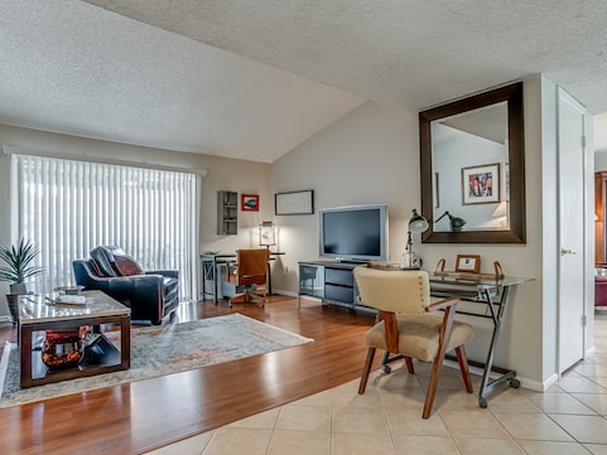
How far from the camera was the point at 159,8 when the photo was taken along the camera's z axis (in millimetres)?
1755

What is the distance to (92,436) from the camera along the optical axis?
1.89m

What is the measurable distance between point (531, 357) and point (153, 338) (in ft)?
10.5

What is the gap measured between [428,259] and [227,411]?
6.51 ft

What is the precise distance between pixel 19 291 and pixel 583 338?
5.59 metres

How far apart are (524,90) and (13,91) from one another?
4755mm

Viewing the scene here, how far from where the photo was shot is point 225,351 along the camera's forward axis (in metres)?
3.27

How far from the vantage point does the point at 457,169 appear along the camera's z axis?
3.00 meters

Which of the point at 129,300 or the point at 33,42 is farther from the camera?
the point at 129,300

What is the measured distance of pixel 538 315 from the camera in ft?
8.30

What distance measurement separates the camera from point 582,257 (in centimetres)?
309

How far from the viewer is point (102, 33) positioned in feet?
10.6

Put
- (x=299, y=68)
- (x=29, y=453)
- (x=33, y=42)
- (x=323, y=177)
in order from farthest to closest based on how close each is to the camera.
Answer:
(x=323, y=177), (x=33, y=42), (x=299, y=68), (x=29, y=453)

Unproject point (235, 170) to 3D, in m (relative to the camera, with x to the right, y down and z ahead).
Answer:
(-1.19, -0.99, 6.48)

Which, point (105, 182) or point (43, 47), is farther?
point (105, 182)

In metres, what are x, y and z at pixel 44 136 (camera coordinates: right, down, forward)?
(-3.33, -1.17, 4.73)

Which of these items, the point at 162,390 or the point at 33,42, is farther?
the point at 33,42

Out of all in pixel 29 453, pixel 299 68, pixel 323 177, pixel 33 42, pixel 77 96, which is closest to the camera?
pixel 29 453

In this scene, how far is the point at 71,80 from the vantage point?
12.5 ft

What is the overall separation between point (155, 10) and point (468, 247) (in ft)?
8.42

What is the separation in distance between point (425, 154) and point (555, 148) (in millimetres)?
900

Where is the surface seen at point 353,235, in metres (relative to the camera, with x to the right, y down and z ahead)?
(0.67, 0.10, 5.01)

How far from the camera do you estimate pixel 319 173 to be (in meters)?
5.88
